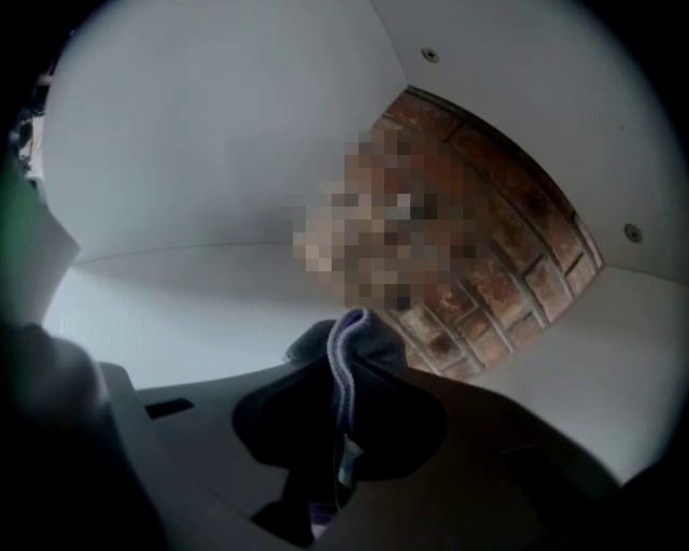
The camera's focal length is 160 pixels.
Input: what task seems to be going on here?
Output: Probably moving a piece of fabric with the gripper
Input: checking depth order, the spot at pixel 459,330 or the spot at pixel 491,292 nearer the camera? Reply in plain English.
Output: The spot at pixel 491,292 is the nearer one.
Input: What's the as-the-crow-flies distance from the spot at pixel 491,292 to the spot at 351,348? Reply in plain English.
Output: I get 20.0cm.
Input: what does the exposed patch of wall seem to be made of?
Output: It looks like reddish-brown bricks with mortar between them.
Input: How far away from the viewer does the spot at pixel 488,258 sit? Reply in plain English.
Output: Maybe 16.7cm.
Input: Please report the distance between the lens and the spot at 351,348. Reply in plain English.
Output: Maybe 10.3cm.
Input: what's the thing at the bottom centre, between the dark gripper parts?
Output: It looks like a folded piece of dark fabric with a pale purple edge.
